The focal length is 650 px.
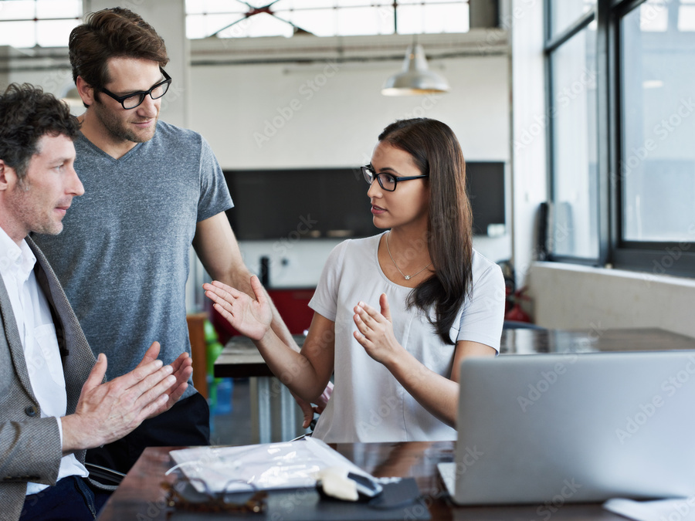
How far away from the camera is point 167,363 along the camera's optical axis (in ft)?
6.08

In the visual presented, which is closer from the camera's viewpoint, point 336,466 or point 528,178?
point 336,466

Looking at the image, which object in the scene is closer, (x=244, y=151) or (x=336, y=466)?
(x=336, y=466)

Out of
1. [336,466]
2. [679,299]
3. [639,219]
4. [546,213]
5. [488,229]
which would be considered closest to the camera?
[336,466]

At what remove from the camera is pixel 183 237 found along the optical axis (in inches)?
75.8

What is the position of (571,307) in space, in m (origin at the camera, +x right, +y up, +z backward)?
(1.66, -0.35, -4.86)

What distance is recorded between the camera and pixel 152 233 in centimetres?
186

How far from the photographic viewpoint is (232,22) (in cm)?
762

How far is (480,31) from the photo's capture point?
23.6 feet

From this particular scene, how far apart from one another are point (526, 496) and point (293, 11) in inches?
293

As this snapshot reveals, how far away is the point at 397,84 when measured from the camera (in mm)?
5026

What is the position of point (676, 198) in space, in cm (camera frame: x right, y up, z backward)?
(192, 36, -384)

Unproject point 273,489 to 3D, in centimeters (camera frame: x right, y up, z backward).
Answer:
(-12, -37, -104)

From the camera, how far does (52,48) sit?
7379mm

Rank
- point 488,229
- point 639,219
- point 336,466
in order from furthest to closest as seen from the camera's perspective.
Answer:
point 488,229
point 639,219
point 336,466

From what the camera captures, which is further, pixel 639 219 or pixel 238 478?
pixel 639 219

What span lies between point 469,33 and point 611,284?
4.05 m

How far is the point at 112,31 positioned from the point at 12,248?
0.67 metres

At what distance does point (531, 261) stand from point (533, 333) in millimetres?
3265

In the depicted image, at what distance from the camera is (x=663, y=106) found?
3.91 metres

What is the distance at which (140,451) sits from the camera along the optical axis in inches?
70.5

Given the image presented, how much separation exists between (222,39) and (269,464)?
22.6 ft

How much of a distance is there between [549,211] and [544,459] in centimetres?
538
